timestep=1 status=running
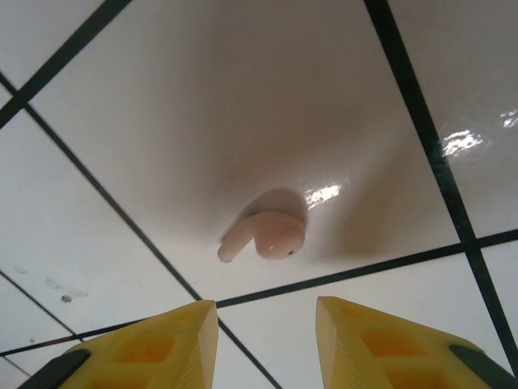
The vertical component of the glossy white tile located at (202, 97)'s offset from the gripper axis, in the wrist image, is 5.8 cm up.
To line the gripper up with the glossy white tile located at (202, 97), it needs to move 1.7 cm to the left.
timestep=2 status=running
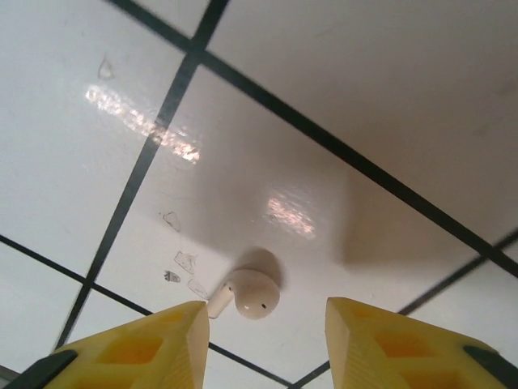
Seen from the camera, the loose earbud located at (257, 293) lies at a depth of 10.5 cm.
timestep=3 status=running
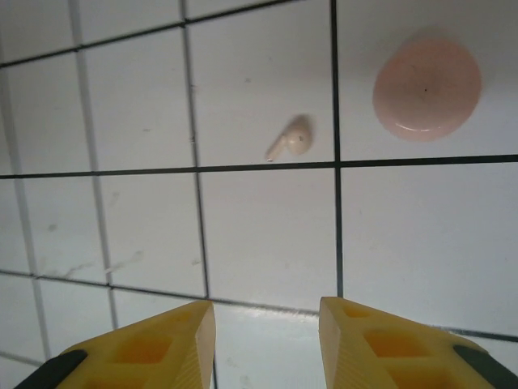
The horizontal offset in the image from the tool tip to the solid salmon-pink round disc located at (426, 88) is 8.0 cm to the right.
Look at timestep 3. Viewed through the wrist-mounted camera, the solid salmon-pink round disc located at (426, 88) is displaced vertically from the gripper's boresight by 5.1 cm up.
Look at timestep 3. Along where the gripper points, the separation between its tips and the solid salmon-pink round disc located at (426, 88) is 9.5 cm.
